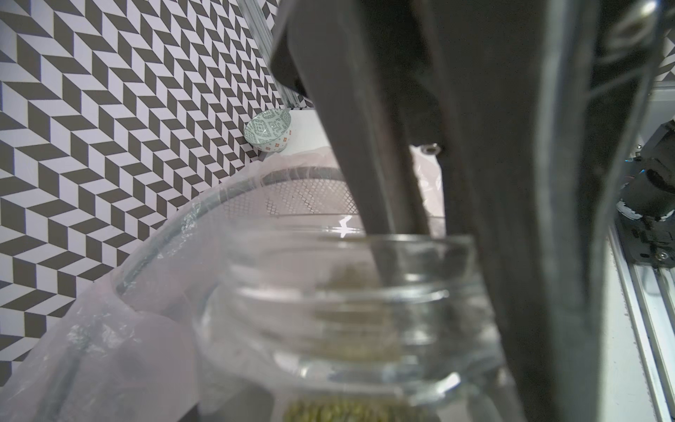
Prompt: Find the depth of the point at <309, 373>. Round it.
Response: 0.06m

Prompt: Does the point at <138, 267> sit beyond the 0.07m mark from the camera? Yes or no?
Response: Yes

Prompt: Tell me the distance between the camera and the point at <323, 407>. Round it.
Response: 0.06m

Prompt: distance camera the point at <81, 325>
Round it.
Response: 0.14m

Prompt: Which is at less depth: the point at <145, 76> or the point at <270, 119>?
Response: The point at <145, 76>

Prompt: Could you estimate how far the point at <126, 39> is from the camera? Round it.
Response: 0.34m

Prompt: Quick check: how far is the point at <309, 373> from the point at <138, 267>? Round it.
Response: 0.16m

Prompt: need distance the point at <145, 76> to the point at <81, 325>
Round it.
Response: 0.38m

